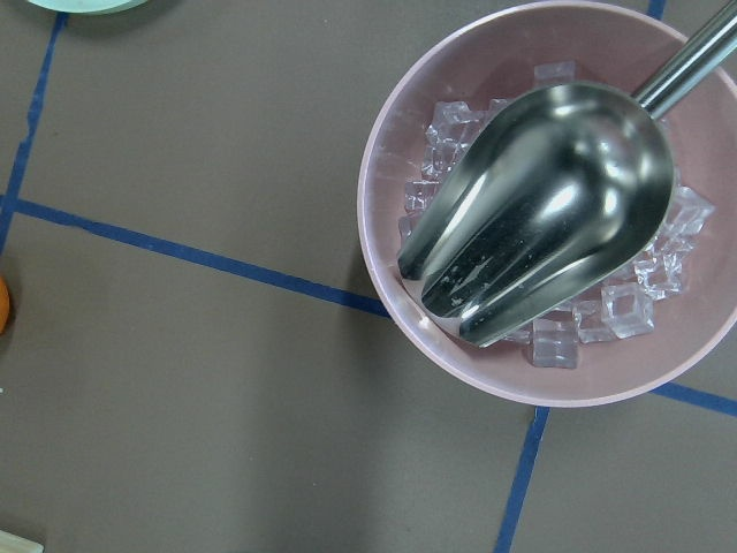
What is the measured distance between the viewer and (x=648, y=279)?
30.1cm

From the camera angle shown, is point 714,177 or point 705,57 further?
point 714,177

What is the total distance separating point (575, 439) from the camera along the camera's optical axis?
0.351 m

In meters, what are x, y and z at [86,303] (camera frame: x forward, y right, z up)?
(0.380, -0.202, -0.021)

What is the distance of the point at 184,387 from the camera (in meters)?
0.373

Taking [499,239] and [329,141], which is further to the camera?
[329,141]

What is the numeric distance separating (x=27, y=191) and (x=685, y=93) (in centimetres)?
42.1

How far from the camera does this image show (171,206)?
37.6cm

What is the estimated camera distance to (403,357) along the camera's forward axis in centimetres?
36.2

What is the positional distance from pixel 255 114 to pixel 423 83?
138mm

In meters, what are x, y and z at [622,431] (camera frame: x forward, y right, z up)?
(0.349, 0.165, -0.103)

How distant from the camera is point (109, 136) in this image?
0.381 meters

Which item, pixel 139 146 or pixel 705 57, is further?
pixel 139 146

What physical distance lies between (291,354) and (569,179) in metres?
0.211

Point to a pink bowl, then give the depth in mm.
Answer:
(392, 151), 297 mm

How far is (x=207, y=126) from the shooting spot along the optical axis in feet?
1.230

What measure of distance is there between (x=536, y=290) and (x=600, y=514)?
0.176 metres

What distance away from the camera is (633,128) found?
0.252 metres

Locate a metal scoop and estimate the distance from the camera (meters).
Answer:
[541,220], 0.272 meters
